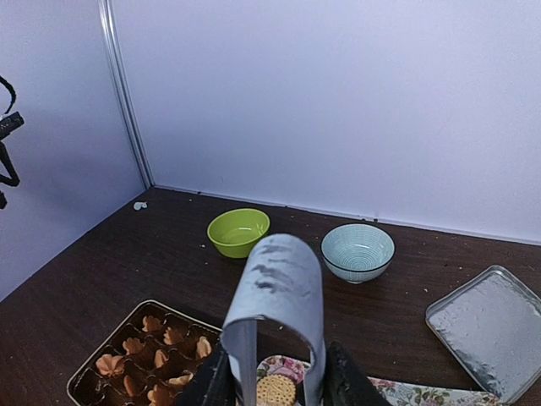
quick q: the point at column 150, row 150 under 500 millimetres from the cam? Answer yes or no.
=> No.
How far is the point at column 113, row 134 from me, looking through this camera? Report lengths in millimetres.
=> The point at column 113, row 134 sits about 745 millimetres away.
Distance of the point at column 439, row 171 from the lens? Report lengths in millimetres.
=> Maybe 471 millimetres.
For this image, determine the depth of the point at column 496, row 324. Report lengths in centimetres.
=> The depth is 29.3 centimetres.
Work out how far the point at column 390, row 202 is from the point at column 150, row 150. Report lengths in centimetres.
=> Straight line: 68.8 centimetres.
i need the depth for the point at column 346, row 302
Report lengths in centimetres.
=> The point at column 346, row 302 sits about 39.2 centimetres away.
